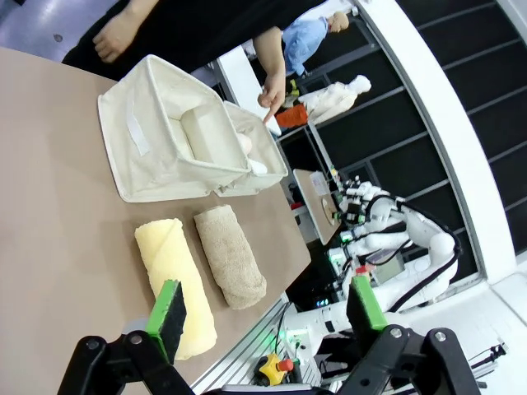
Question: What depth does the camera see the yellow towel at x=165, y=253 at (mm)?
Answer: 415 mm.

Question: How broad is the beige towel at x=236, y=273 (mm)?
Answer: 85 mm.

Question: What's the overall length of the beige towel at x=236, y=273 (mm)?
Answer: 202 mm.

